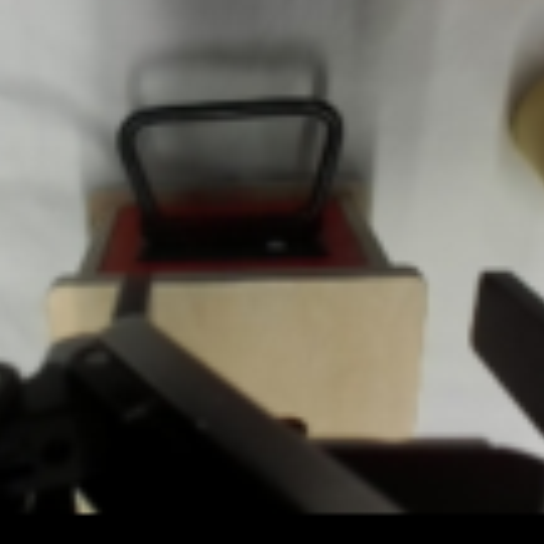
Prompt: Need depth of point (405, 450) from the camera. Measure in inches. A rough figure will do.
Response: 4 inches

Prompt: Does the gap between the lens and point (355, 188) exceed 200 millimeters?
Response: yes

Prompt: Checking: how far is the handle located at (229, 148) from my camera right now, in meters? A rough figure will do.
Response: 0.33 meters

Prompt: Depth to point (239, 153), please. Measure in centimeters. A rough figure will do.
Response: 34 centimeters

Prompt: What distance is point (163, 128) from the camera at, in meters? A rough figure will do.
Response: 0.32 meters

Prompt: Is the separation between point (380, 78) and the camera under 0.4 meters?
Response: yes

